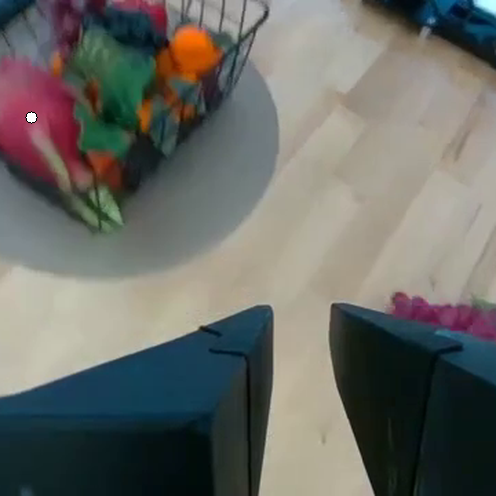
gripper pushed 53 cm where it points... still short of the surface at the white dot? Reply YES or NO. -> NO
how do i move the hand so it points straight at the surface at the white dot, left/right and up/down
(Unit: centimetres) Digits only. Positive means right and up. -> (-21.1, 3.3)
